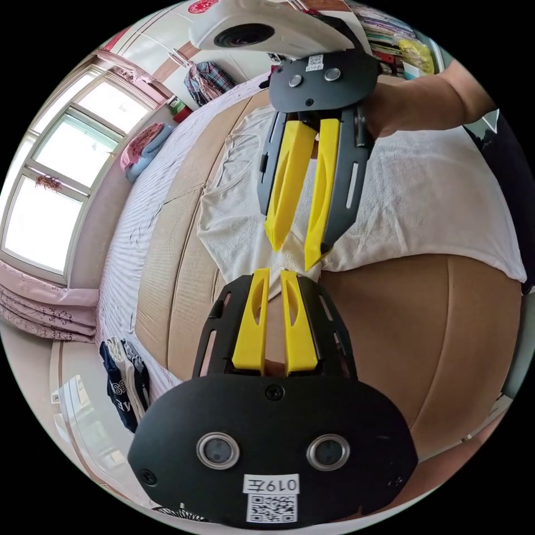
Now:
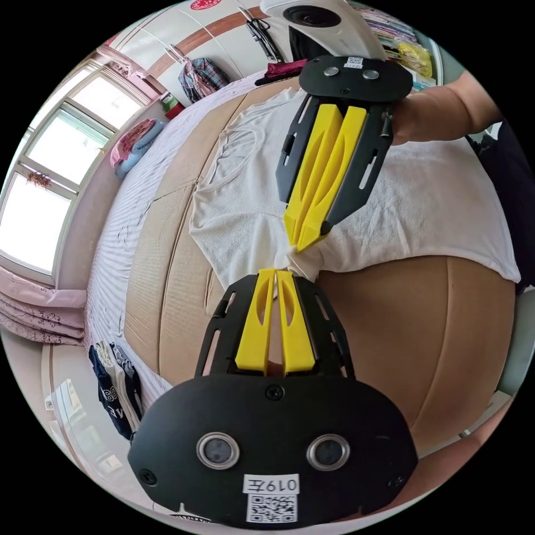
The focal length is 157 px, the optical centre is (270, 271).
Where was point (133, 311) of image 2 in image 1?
[144, 308]
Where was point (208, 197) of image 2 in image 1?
[214, 200]
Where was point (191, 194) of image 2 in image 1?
[199, 197]
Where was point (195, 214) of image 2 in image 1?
[202, 217]
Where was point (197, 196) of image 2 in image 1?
[204, 199]
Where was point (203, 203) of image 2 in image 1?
[211, 207]
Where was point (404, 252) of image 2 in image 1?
[401, 250]
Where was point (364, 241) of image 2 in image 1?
[361, 240]
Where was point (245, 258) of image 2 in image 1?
[248, 259]
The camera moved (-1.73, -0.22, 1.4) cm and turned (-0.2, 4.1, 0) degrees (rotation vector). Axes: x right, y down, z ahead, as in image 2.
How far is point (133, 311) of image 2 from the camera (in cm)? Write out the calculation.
In image 1: (144, 308)
Lens distortion: too large to triangulate
Estimated depth ≈ 43.1 cm
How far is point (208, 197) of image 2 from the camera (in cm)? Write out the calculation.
In image 1: (214, 200)
Lens distortion: too large to triangulate
Estimated depth ≈ 35.1 cm
